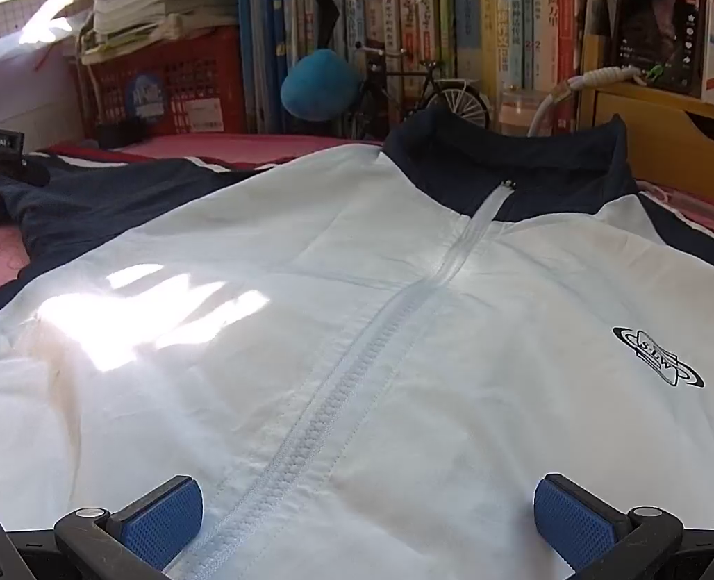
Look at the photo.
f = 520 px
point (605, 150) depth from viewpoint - 34 centimeters
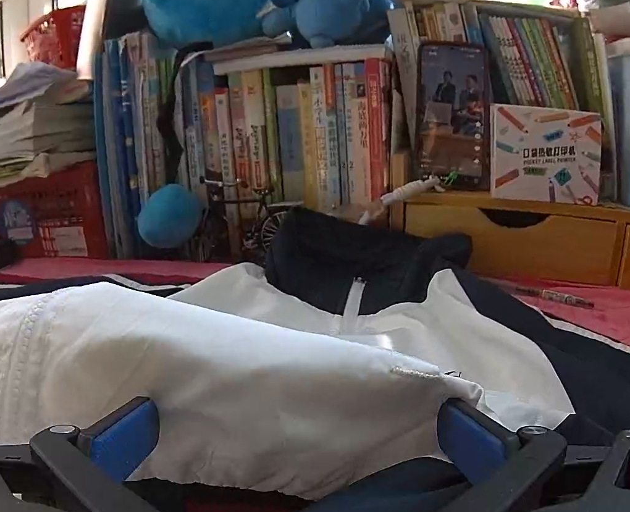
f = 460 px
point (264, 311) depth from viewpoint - 38 centimeters
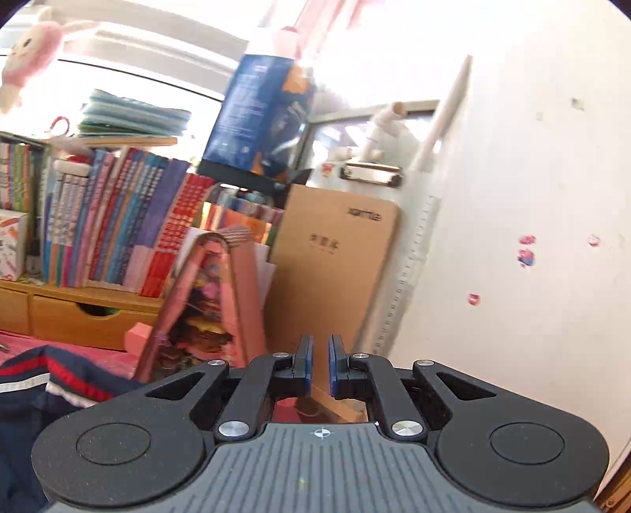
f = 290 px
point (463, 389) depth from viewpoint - 7 centimeters
